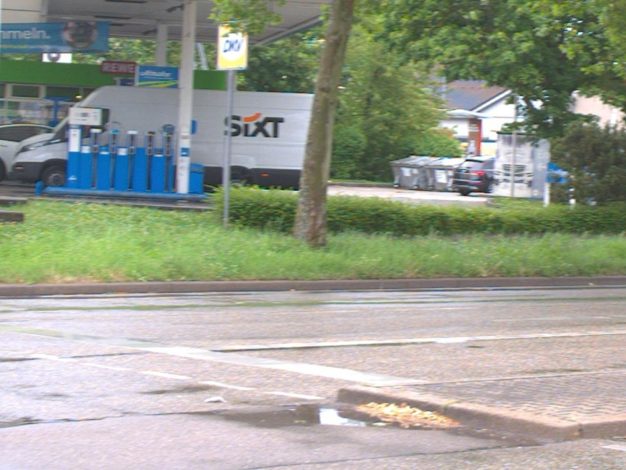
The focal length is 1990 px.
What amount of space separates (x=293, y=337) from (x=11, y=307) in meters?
3.74

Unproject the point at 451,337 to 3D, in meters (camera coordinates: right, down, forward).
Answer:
(1.28, 0.94, 18.37)

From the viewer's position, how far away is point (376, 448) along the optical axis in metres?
11.0

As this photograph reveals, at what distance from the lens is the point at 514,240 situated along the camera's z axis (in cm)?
3259

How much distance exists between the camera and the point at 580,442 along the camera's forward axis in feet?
38.1

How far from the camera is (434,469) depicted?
33.8ft

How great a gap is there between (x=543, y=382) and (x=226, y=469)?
431 cm

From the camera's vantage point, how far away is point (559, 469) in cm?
1040

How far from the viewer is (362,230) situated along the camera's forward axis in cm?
3042

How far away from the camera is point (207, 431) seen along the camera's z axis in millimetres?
11327

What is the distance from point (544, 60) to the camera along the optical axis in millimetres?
55933

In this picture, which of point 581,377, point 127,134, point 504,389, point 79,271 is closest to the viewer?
point 504,389

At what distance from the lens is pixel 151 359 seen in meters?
15.3

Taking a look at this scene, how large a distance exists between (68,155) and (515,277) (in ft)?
61.8

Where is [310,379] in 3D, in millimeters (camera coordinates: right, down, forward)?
(-15, 1037, 14403)

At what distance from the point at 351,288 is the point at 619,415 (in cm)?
1378

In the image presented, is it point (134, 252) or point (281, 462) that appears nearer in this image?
point (281, 462)

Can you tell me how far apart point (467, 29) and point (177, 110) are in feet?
40.7

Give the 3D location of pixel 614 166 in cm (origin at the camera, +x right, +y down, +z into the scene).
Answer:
(601, -137, 3969)

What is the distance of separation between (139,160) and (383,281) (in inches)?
695

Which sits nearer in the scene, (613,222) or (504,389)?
(504,389)

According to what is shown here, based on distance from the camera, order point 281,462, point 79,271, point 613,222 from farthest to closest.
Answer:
point 613,222, point 79,271, point 281,462

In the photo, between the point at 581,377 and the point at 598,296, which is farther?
the point at 598,296
